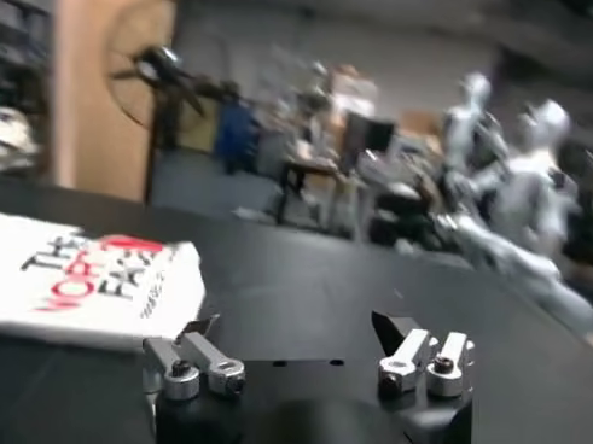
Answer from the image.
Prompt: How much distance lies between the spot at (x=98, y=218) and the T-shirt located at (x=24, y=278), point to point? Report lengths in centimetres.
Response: 25.2 cm.

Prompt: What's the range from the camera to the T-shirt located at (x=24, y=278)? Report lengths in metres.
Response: 0.349 m.

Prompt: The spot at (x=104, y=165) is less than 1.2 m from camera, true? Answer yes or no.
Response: No.

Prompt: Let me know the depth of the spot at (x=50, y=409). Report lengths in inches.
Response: 9.5 in.

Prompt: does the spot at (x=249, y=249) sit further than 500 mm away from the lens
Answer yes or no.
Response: Yes.

